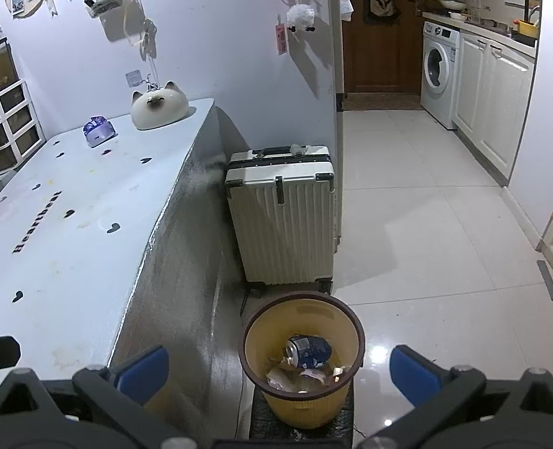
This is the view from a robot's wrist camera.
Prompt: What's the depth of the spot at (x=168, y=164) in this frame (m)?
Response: 0.74

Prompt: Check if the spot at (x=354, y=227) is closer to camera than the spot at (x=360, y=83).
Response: yes

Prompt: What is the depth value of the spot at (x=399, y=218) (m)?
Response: 1.67

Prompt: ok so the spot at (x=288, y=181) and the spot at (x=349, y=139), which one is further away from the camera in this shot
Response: spot at (x=349, y=139)

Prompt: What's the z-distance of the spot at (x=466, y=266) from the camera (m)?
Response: 1.37

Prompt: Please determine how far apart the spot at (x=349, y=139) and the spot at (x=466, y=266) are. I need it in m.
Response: 1.34

